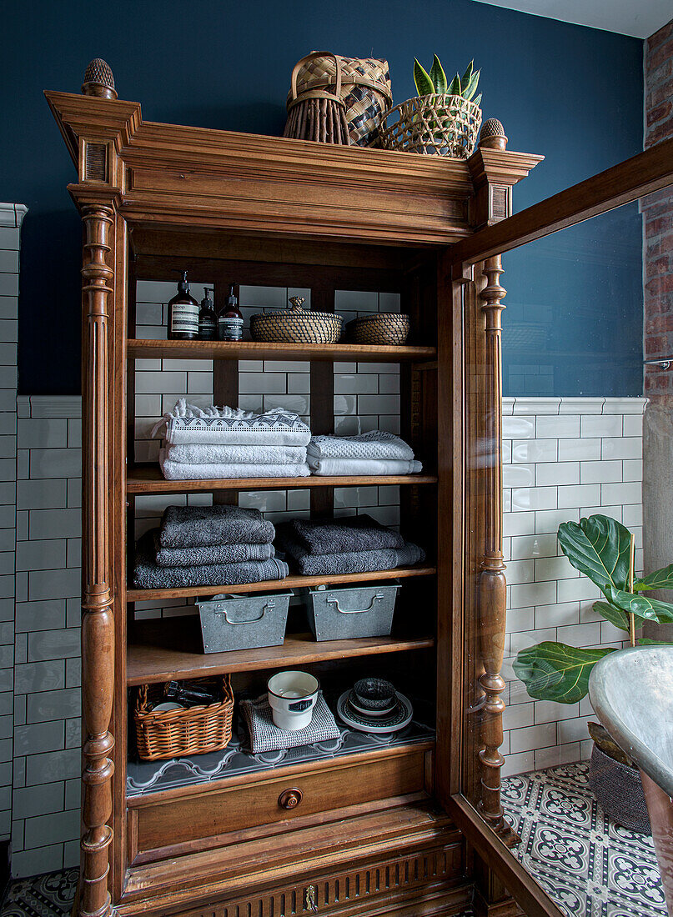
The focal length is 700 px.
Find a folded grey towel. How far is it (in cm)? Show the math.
Position in the image: (199, 572)
Edges: (135, 568), (287, 574)
Size in pixels = √((287 - 135)² + (574 - 568)²) = 152 px
Physical size ≈ 39.1 cm
Depth = focal length · physical size / size in pixels = 700 · 39.1 / 152 = 180.1 cm
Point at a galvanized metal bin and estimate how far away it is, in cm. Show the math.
Position in the image: (243, 621)
Edges: (201, 628), (286, 614)
Size in pixels = √((286 - 201)² + (628 - 614)²) = 86 px
Physical size ≈ 22.9 cm
Depth = focal length · physical size / size in pixels = 700 · 22.9 / 86 = 186.4 cm
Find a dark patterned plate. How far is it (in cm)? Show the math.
Position in the image: (376, 721)
Edges: (339, 714), (411, 718)
Size in pixels = √((411 - 339)² + (718 - 714)²) = 72 px
Physical size ≈ 20.5 cm
Depth = focal length · physical size / size in pixels = 700 · 20.5 / 72 = 199.3 cm
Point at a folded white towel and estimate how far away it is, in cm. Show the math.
Position in the image: (231, 425)
Edges: (158, 423), (310, 431)
Size in pixels = √((310 - 158)² + (431 - 423)²) = 152 px
Physical size ≈ 39.8 cm
Depth = focal length · physical size / size in pixels = 700 · 39.8 / 152 = 183.3 cm
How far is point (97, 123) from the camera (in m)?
1.51
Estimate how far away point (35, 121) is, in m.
1.91
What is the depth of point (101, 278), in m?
1.54
